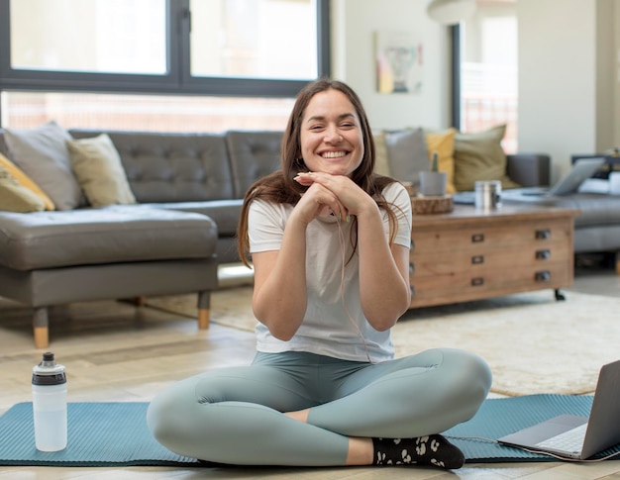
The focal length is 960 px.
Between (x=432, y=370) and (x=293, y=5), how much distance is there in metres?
5.14

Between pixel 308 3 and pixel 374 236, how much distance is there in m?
5.12

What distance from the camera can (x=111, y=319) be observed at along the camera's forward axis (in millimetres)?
4336

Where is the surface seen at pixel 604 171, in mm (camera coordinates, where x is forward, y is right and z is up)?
(6000, 1847, 428)

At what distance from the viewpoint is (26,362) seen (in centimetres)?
340

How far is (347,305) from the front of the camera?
7.25 feet

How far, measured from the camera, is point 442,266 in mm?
4223

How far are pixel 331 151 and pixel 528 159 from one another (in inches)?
183

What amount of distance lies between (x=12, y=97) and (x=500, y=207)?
3005 mm

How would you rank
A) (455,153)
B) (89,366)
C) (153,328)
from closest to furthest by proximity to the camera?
(89,366), (153,328), (455,153)

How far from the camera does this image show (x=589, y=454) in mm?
2191

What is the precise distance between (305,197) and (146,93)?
4302 millimetres

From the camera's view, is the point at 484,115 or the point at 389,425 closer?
the point at 389,425

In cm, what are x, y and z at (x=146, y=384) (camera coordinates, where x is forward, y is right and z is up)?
(303, -52, -46)

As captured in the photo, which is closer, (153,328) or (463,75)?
(153,328)

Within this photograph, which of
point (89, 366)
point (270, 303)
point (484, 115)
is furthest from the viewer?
point (484, 115)

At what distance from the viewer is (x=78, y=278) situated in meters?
3.73

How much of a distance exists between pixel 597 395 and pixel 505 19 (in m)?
5.94

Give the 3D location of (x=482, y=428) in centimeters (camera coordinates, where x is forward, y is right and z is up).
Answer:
(246, 44, -48)

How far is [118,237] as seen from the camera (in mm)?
3793

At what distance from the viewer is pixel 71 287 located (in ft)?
12.2

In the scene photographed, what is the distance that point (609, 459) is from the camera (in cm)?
221

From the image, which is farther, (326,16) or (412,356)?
(326,16)
